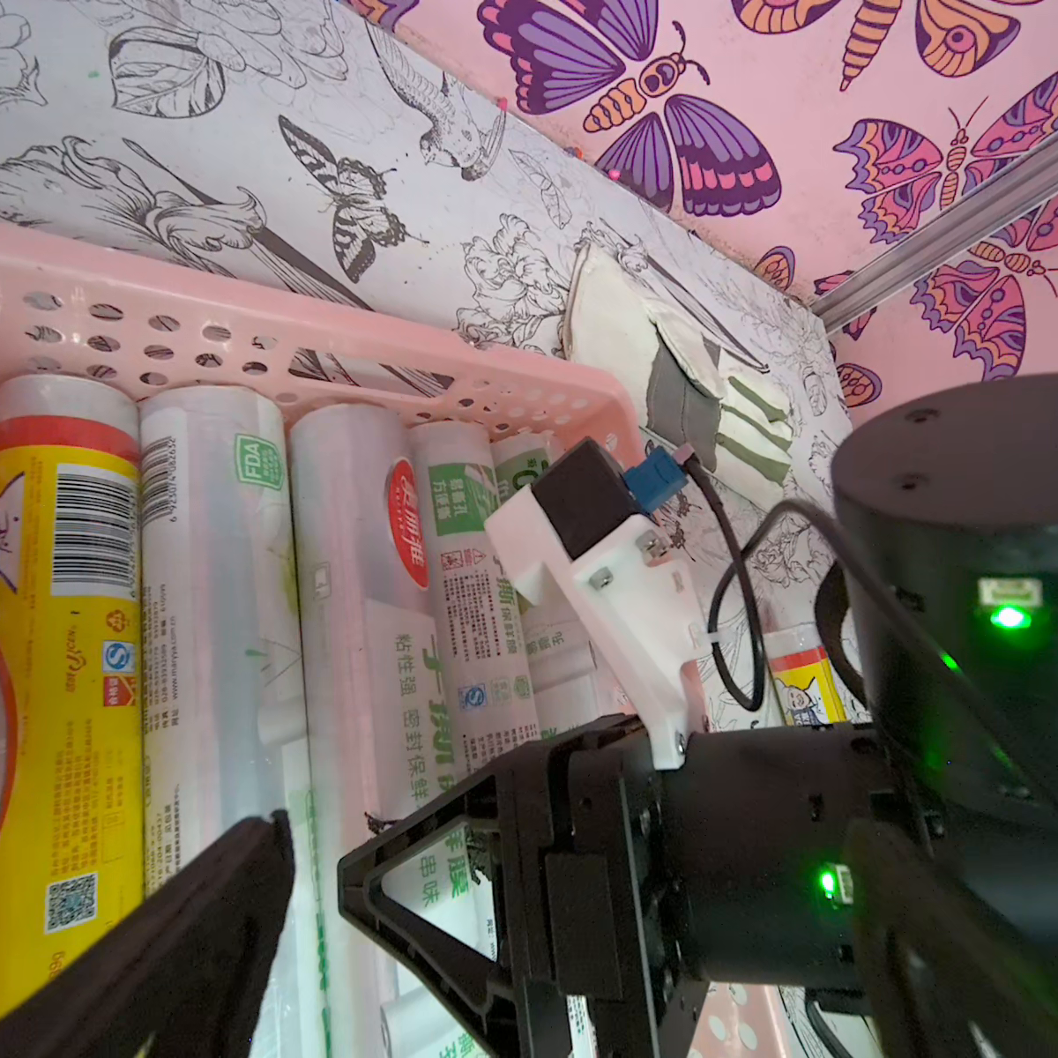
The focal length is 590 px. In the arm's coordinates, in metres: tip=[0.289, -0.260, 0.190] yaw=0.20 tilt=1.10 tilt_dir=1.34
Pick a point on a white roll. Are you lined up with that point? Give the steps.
White roll: pixel (225, 677)
Spot straight below the gripper: (311, 852)
Error right in the picture ≈ -0.036 m
Error up in the picture ≈ 0.046 m
Picture right, in the arm's axes = (cos(yaw), sin(yaw)) = (cos(0.20), sin(0.20)) = (0.980, 0.199)
Picture up, in the arm's axes = (-sin(yaw), cos(yaw)) = (-0.199, 0.980)
Move = error right × picture right + error up × picture up = -0.036 × (0.980, 0.199) + 0.046 × (-0.199, 0.980) = (-0.044, 0.038) m
Target = tip + move = (0.289, -0.260) + (-0.044, 0.038) = (0.245, -0.222) m
Length of the move = √((-0.044)² + 0.038²) = 0.058 m
Lined up (within 0.02 m)? 0.058 ≥ 0.02, so no
